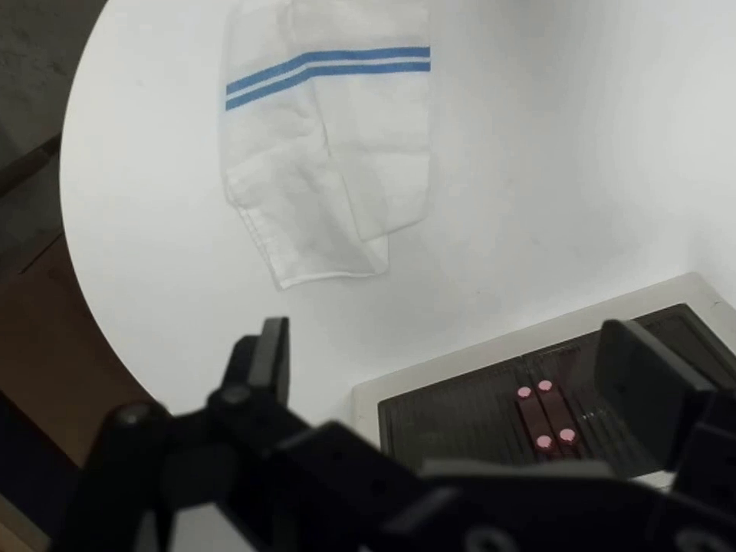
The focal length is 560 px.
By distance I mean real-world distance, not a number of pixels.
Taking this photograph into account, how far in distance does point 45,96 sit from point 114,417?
1.487 meters

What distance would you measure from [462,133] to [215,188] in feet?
0.954

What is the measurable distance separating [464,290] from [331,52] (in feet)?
1.097

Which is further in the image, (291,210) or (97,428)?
(97,428)

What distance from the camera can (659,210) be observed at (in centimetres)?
67.8

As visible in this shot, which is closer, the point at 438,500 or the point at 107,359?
the point at 438,500

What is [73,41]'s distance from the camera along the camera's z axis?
1.255 meters

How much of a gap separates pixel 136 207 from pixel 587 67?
528 mm

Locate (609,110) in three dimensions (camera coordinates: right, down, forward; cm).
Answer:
(25.6, -17.7, 61.6)

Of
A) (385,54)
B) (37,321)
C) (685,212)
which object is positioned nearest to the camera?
(385,54)

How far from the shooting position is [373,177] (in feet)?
2.076

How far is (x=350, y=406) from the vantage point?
2.718ft

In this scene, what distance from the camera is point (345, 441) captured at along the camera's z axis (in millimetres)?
95

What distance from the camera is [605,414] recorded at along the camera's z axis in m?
0.596

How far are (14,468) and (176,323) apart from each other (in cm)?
54.3

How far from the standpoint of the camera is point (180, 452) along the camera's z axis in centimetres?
10.6

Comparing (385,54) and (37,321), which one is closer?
(385,54)

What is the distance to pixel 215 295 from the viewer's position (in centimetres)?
73.4

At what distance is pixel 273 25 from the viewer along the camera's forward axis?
56.3 centimetres

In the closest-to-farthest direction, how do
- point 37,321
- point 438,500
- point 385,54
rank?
point 438,500
point 385,54
point 37,321

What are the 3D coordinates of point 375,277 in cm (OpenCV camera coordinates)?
(0.9, 0.2, 72.2)

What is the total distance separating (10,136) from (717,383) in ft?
5.042

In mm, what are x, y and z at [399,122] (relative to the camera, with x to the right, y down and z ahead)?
(33, -165, 607)
